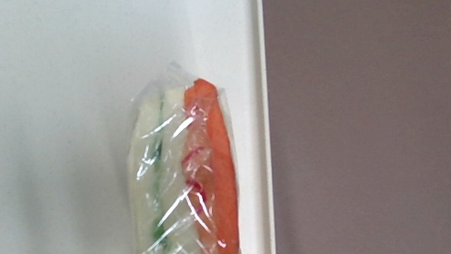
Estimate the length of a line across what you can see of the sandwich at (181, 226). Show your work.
Physical size ≈ 3.5 cm
Endpoints: (134, 230), (238, 222)
Size in the image = √((238 − 134)² + (230 − 222)²) = 104 px
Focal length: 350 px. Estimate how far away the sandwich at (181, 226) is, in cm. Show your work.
Depth = focal length × physical size ÷ size in the image = 350 × 3.5 ÷ 104 = 11.8 cm
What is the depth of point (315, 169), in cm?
24.5
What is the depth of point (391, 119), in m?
0.254
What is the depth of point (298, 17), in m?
0.244
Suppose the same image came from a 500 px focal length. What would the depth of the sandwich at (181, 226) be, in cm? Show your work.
Depth = focal length × physical size ÷ size in the image = 500 × 3.5 ÷ 104 = 16.8 cm
